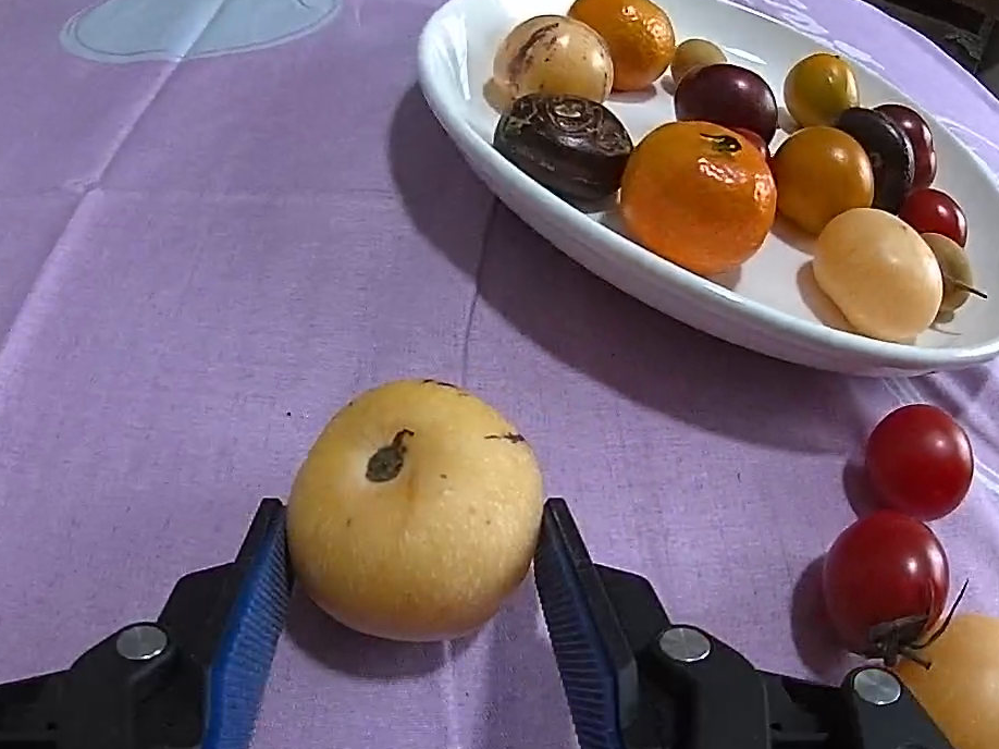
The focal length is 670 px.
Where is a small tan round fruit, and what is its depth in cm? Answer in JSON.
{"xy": [415, 501], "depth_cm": 10.1}
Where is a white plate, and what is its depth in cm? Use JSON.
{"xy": [464, 44], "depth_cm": 23.8}
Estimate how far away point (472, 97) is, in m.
0.23
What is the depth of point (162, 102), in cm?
25.2
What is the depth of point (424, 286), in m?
0.19
